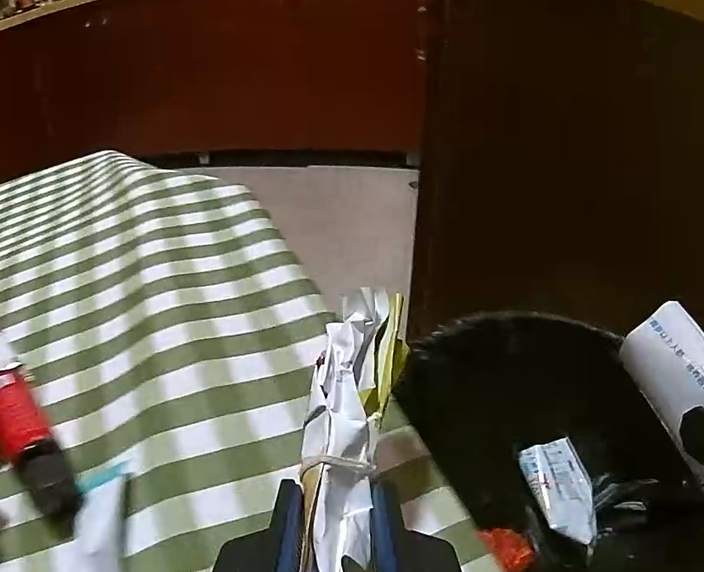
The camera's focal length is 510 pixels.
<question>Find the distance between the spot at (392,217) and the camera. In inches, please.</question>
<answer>About 59.6 in</answer>
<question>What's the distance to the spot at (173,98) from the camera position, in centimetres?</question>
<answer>About 167.6 cm</answer>
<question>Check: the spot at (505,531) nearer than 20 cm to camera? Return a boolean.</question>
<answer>False</answer>
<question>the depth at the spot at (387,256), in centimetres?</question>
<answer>About 135.1 cm</answer>
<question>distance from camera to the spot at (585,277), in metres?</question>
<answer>About 0.681 m</answer>
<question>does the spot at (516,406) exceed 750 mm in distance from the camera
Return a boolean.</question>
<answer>False</answer>
